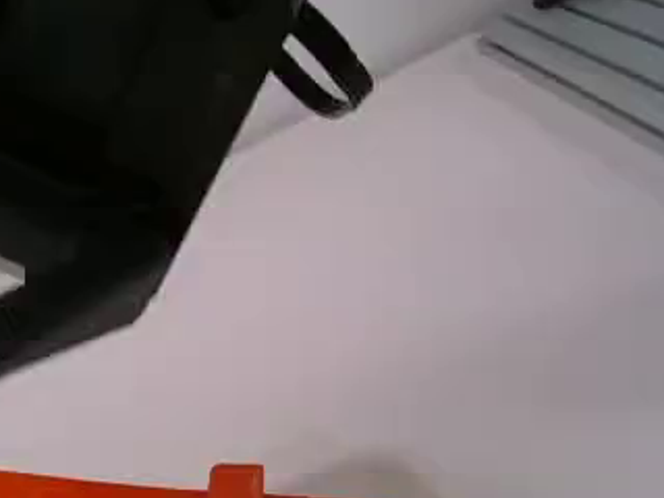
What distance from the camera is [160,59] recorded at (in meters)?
0.14

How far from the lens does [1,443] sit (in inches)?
24.63

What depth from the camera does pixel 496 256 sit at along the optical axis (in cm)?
57.7

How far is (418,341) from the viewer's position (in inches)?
21.11

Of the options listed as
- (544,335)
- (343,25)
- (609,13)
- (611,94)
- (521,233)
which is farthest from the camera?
(343,25)

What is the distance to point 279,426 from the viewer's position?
0.52 metres

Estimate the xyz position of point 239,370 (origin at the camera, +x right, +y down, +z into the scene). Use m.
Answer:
(-0.068, 0.089, 0.585)

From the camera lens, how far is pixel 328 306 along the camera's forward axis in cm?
60.7

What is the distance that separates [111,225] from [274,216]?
0.61 m

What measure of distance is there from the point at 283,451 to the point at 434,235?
0.21 m

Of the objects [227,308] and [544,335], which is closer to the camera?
[544,335]

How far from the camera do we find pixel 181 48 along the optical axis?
13.7cm

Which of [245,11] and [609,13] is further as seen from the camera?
[609,13]

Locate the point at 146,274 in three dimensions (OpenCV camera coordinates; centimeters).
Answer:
(-3.3, 0.5, 14.2)

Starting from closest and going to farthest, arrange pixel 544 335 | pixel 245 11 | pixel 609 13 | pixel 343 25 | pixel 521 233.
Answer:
pixel 245 11 → pixel 544 335 → pixel 521 233 → pixel 609 13 → pixel 343 25

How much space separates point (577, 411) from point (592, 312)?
0.08m

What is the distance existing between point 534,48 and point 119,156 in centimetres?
66.2

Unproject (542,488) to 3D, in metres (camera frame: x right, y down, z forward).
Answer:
(0.105, 0.121, 0.414)

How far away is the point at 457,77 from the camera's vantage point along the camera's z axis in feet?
2.71

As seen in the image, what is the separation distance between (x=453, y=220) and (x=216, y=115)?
1.645ft

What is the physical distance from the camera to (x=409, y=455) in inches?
16.65

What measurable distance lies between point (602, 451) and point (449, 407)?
3.63 inches

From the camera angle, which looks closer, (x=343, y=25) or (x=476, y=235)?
(x=476, y=235)
